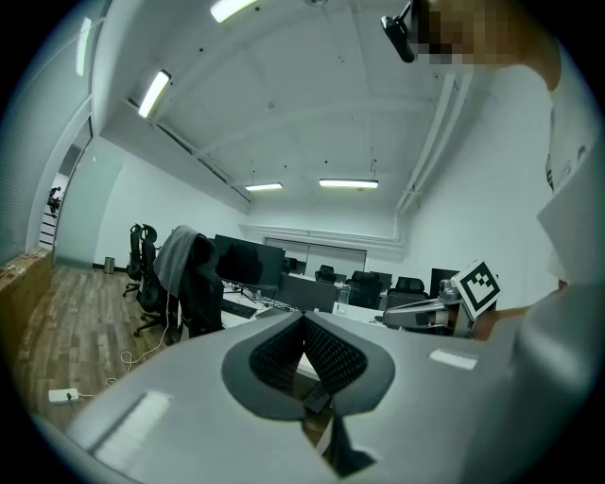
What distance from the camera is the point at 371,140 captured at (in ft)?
6.846

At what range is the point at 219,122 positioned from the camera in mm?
2220

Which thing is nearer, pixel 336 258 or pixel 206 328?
pixel 206 328

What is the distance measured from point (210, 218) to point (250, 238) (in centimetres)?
159.7

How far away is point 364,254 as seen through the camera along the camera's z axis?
12.529 feet

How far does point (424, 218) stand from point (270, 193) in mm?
4409

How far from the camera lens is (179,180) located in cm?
275.2

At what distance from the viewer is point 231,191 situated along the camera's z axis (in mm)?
4434

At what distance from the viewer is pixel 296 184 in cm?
392.0

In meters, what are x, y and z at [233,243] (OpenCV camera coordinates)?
(-0.549, 0.015, 1.103)

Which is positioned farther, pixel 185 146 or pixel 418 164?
pixel 185 146

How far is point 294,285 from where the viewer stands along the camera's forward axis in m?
1.105

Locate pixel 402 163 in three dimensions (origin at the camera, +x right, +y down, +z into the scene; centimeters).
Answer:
(205.1, -158.3, 229.9)

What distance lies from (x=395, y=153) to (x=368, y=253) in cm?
251.8

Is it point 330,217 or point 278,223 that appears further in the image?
point 278,223

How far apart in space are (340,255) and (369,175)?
228.8cm

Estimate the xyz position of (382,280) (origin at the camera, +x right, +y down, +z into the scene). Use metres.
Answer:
(2.038, 0.963, 3.195)

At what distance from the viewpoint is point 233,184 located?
4264 millimetres

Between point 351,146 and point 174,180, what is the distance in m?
4.058

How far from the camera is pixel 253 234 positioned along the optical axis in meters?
5.021

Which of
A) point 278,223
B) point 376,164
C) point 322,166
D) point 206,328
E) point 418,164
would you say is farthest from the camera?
point 278,223

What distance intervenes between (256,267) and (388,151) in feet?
9.793

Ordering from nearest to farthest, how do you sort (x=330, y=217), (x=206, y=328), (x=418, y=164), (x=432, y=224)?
(x=206, y=328) → (x=418, y=164) → (x=432, y=224) → (x=330, y=217)
